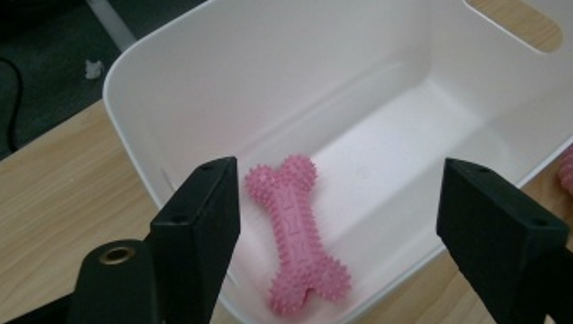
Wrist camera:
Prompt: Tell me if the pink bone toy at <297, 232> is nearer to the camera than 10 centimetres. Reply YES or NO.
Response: NO.

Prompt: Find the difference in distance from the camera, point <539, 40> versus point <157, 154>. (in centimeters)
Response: 12.8

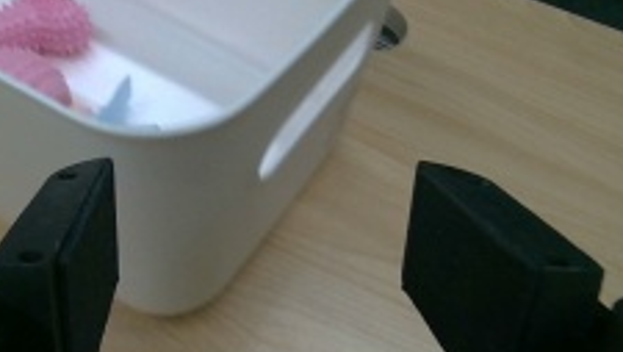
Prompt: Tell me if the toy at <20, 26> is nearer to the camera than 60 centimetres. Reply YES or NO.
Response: YES.

